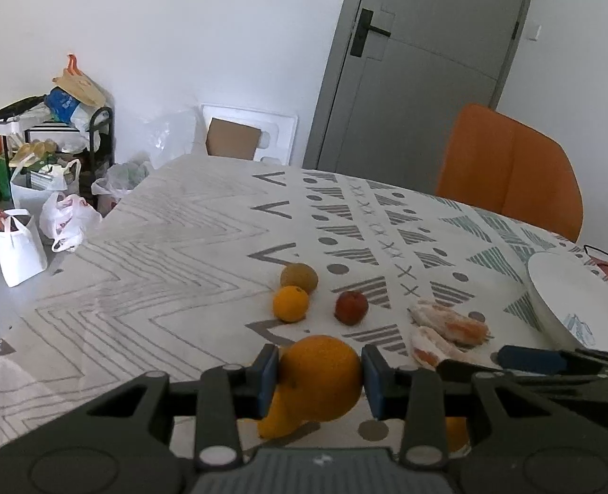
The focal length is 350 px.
- greater camera distance (point (436,293), point (85,449)): Point (436,293)
- estimated 3D distance, point (85,449) to point (176,93): 174.9 cm
- point (261,40) camera range: 140.4 cm
- straight-line distance point (261,40) to point (536,201): 130.8 cm
